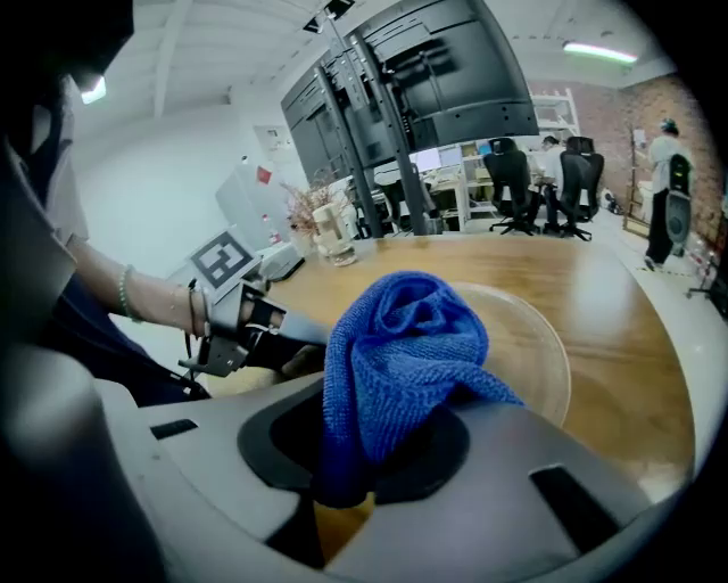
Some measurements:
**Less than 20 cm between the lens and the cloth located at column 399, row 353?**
Yes.

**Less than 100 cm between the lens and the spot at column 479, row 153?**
No.

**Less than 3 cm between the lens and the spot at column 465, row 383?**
No.

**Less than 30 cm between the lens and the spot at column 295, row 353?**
Yes.

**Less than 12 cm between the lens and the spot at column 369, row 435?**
Yes.

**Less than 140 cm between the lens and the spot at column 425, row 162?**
No.

